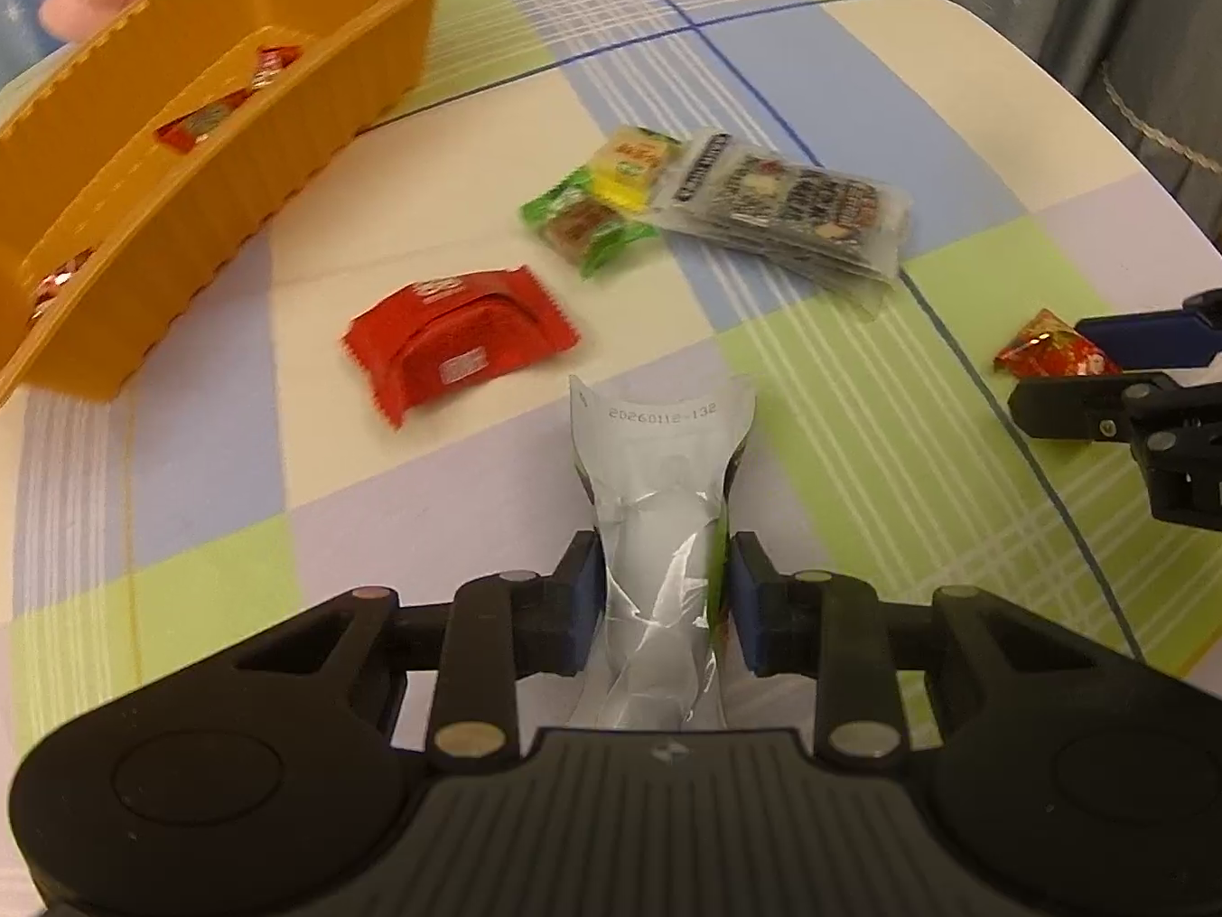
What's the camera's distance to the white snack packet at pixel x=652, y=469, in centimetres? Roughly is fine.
16
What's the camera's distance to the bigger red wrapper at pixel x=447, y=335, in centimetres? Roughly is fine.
19
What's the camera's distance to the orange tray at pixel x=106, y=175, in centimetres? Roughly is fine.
27
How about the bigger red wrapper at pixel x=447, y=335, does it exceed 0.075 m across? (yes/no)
no
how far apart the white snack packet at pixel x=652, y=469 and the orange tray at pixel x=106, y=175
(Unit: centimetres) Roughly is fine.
36
